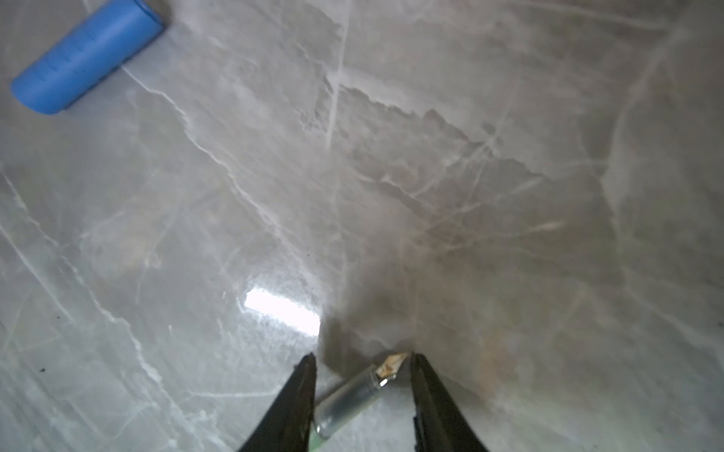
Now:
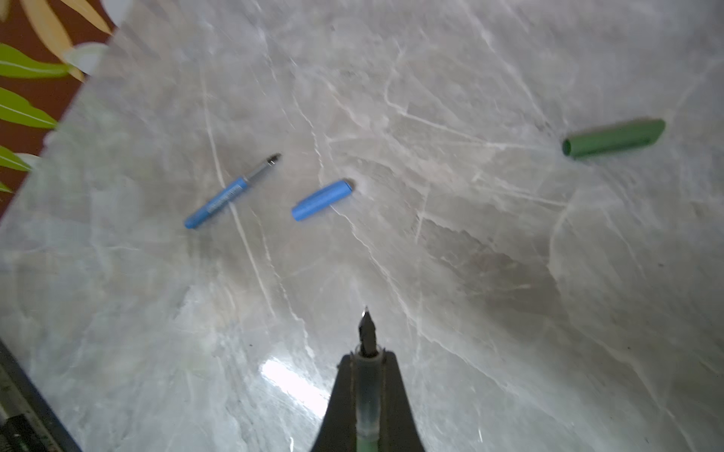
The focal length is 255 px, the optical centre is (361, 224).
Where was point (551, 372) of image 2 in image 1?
[572, 370]
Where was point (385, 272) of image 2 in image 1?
[268, 217]
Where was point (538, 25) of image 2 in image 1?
out of view
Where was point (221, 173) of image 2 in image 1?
out of view
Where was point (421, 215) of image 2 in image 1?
[335, 78]
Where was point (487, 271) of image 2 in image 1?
[476, 199]
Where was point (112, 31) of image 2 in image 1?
out of view
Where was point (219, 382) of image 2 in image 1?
[10, 429]
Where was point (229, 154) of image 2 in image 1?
out of view
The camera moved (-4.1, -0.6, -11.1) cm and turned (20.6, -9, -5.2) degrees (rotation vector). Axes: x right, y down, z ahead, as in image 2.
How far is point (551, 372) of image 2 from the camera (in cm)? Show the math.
Same point in image 1: (572, 370)
Lens distortion: small, but non-square pixels can throw off triangulation
Depth by eye ~ 16.7 cm
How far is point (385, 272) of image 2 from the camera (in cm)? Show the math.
Same point in image 1: (268, 217)
Lens distortion: small
Without the rotation = (268, 217) rotated by (-20.6, 9, 5.2) degrees = (305, 303)
Disparity in x = 305 - 385 = -80 px
Pixels from centre = 305 - 361 = -56 px
Depth = (focal length * move right - pixels from centre * move ahead) / disparity = (255 * (-4.1) - (-56) * (-11.1)) / (-80) = (-1045.5 - 621.6) / (-80) = -1667.1 / (-80) = 20.8 cm
